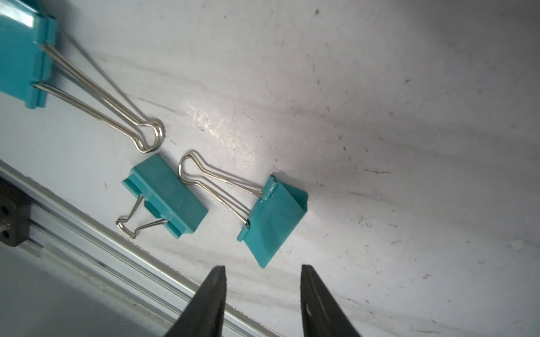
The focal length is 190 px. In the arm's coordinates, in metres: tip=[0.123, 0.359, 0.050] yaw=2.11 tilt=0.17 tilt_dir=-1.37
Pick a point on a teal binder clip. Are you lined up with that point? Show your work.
Teal binder clip: pixel (280, 208)
Spot straight below the gripper: (270, 244)
Offset right in the picture ≈ 0.005 m
Offset up in the picture ≈ 0.022 m
Picture right, in the arm's axes = (cos(yaw), sin(yaw)) = (cos(2.11), sin(2.11)) = (-0.513, 0.858)
Picture up, in the arm's axes = (-sin(yaw), cos(yaw)) = (-0.858, -0.513)
Move = offset right × picture right + offset up × picture up = 0.005 × (-0.513, 0.858) + 0.022 × (-0.858, -0.513) = (-0.021, -0.007) m
Goal = tip + move = (0.123, 0.359) + (-0.021, -0.007) = (0.102, 0.352) m
Distance to move = √((-0.021)² + (-0.007)²) = 0.022 m
Lined up (within 0.02 m)? 0.022 ≥ 0.02, so no
